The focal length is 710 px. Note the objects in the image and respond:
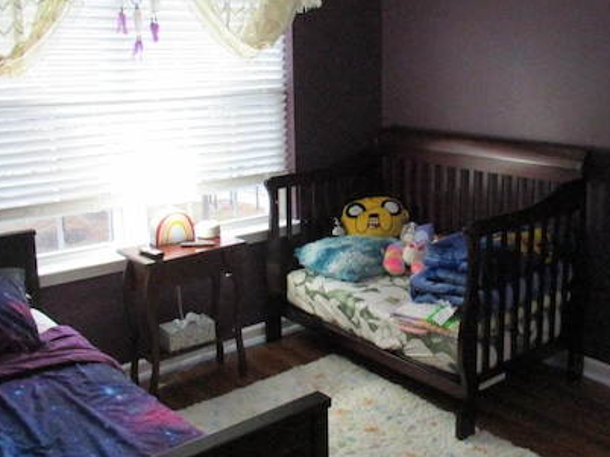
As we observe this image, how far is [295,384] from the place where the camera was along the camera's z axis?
3.26m

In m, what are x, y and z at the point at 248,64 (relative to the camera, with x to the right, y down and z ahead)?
(-0.28, -0.81, 3.53)

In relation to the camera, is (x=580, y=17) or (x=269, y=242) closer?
(x=580, y=17)

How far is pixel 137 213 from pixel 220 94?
684mm

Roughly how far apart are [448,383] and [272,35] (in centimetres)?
180

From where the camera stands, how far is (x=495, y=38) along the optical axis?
3356 millimetres

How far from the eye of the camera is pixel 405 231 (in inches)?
140

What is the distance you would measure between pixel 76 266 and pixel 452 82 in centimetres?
202

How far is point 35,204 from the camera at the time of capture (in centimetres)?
302

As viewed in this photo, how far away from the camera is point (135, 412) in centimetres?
214

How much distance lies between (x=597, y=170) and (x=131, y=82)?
2.08 m

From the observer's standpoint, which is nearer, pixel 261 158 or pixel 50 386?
pixel 50 386

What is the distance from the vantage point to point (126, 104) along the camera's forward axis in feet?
10.4

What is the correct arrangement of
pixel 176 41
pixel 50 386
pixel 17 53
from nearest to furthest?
pixel 50 386 < pixel 17 53 < pixel 176 41

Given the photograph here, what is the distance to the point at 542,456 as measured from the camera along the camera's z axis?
8.62ft

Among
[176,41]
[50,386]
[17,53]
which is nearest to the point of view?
[50,386]

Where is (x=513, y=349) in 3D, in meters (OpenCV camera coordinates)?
(0.84, 0.49, 2.83)

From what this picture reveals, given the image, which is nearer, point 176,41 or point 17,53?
point 17,53

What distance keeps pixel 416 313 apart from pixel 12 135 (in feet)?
5.72

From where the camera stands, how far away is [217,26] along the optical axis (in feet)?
10.7

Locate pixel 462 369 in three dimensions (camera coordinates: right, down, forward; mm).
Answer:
(586, 524, 2655)

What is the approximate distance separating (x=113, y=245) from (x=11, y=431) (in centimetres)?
139

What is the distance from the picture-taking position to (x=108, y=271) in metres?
3.24
